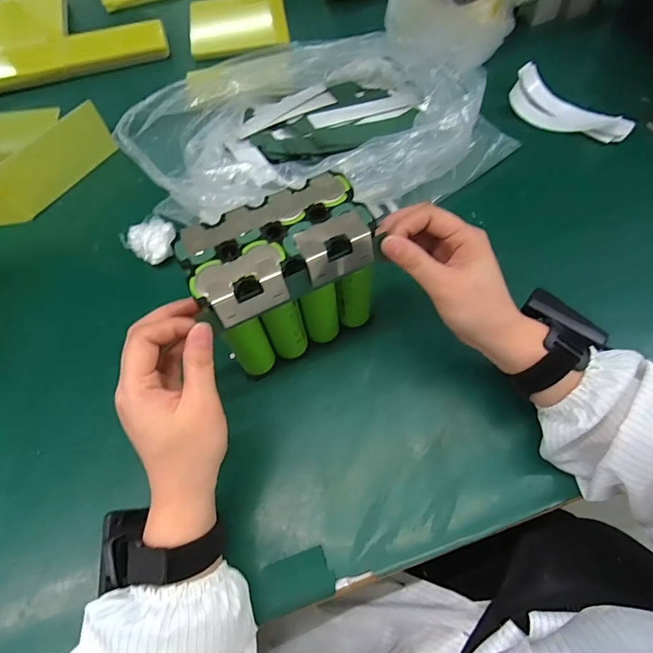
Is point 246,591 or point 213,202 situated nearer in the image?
point 246,591

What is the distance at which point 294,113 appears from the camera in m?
0.517

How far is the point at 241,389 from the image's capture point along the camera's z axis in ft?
1.327

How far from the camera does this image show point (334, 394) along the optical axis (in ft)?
1.297

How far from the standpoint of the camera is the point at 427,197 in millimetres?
484

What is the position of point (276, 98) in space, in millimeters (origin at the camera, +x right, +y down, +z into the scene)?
(-60, -280, 534)

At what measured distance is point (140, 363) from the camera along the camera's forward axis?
278 millimetres

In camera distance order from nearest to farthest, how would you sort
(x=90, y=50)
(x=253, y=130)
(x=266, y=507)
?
(x=266, y=507), (x=253, y=130), (x=90, y=50)

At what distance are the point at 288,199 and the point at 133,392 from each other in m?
0.171

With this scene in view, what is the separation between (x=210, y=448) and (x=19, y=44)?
72.7cm

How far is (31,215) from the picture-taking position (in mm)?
532

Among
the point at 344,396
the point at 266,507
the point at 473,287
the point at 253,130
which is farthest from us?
the point at 253,130

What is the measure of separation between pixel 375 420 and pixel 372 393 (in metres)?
0.025

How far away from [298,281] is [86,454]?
259 mm

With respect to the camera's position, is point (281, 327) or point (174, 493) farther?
point (281, 327)

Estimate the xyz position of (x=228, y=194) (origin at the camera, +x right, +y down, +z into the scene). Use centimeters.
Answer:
(-9.0, -12.1, 40.1)

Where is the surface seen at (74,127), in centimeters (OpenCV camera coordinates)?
(-29.4, -23.2, 52.0)

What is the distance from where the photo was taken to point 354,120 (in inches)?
20.45

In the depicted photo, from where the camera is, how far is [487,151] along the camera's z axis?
1.582 ft

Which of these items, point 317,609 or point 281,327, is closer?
point 281,327

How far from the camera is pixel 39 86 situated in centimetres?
65.4

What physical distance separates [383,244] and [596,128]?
15.14 inches

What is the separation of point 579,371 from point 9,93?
82.7cm
